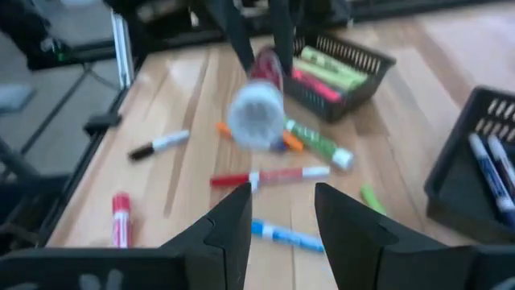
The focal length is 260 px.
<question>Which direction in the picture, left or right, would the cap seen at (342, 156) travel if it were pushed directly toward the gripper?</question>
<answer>left</answer>
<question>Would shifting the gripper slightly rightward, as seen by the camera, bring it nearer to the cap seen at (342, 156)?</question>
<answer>yes</answer>
